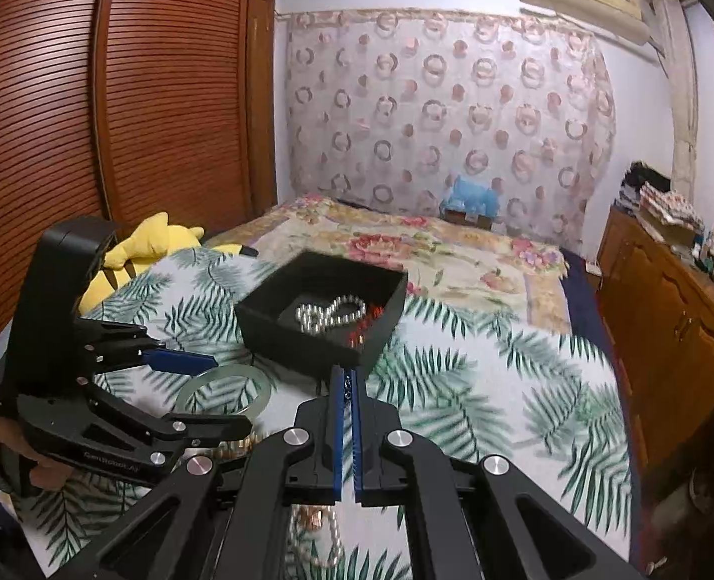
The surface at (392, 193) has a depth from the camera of 213 cm.
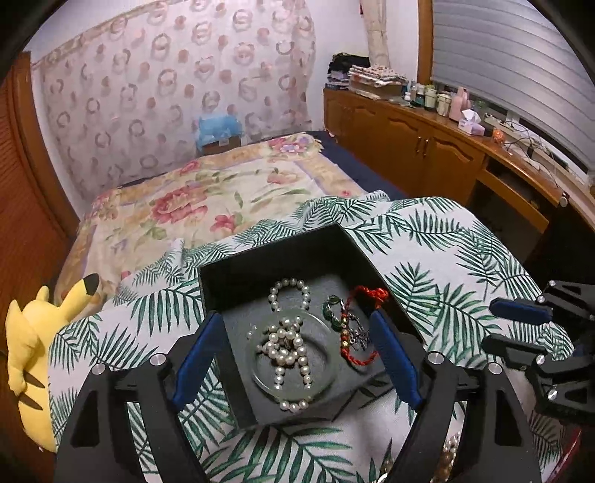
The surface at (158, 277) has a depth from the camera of 50 cm.
